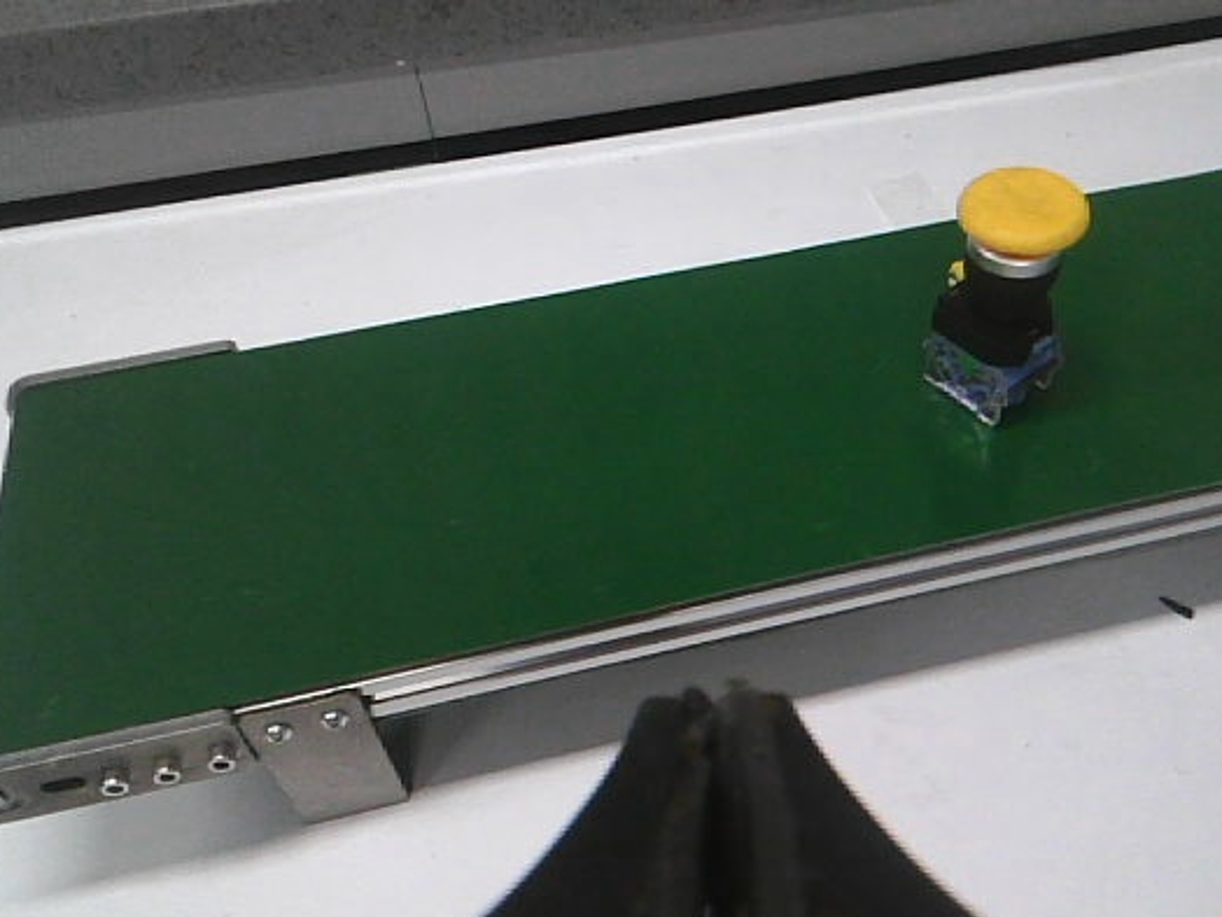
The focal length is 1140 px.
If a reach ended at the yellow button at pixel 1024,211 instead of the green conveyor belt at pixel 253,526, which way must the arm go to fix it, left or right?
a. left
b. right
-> a. left
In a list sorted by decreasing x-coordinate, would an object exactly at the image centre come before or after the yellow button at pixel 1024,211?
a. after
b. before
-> a. after
